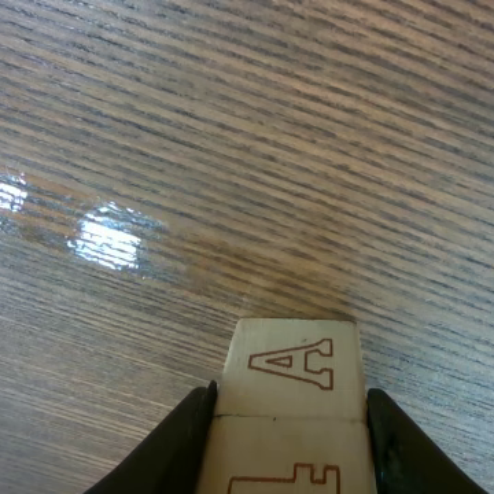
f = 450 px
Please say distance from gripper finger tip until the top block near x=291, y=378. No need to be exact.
About 9 mm.
